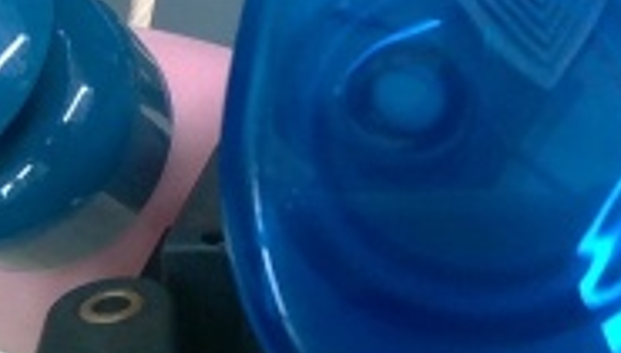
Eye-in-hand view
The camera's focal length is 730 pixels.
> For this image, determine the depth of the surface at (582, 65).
7.3 cm
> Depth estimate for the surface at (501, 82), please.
7.4 cm
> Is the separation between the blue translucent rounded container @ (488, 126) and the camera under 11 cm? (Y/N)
Y
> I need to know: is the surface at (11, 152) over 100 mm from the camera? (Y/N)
N
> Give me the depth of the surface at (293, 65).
7.6 cm
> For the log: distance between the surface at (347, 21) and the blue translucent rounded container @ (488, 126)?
1.8 cm
